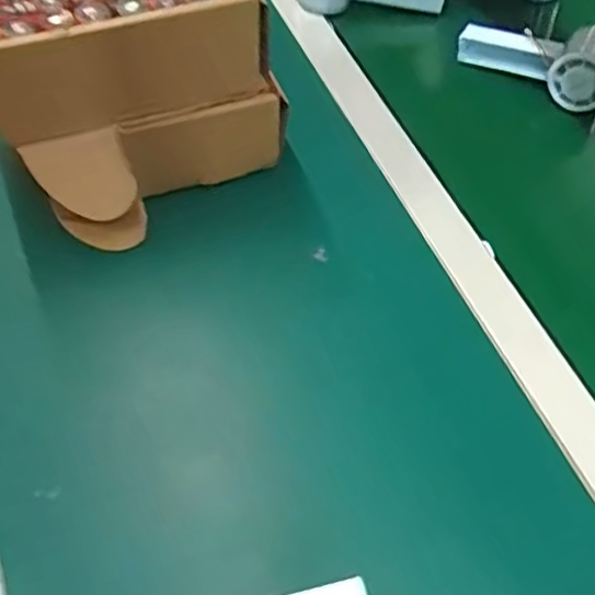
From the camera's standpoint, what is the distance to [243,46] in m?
0.51

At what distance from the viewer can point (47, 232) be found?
0.57m

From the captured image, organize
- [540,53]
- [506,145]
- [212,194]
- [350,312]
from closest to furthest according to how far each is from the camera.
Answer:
[350,312]
[212,194]
[540,53]
[506,145]

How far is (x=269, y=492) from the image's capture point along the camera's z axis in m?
0.49

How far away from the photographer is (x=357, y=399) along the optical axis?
0.52m

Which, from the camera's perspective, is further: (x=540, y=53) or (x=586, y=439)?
(x=540, y=53)

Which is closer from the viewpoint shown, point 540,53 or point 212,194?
point 212,194

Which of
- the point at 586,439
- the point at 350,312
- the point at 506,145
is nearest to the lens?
the point at 586,439

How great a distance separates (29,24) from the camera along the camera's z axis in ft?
1.52

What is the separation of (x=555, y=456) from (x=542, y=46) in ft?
1.32

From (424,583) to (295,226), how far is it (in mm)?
287

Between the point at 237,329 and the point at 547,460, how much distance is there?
9.73 inches

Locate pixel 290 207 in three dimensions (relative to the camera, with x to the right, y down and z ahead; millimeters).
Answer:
(-4, -71, 575)

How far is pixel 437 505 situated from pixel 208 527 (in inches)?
6.31

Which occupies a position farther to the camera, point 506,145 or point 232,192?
point 506,145

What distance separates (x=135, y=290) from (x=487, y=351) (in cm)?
27.3

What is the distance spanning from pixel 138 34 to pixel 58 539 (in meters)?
0.33

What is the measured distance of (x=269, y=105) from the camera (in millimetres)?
551

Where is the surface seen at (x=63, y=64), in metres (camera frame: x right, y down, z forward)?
(-0.143, -0.143, 0.461)

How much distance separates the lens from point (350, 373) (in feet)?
1.73

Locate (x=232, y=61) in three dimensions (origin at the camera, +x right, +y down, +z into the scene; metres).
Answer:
(-0.044, -0.165, 0.515)

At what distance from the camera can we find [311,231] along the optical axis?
562 millimetres

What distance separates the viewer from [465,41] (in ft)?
2.27
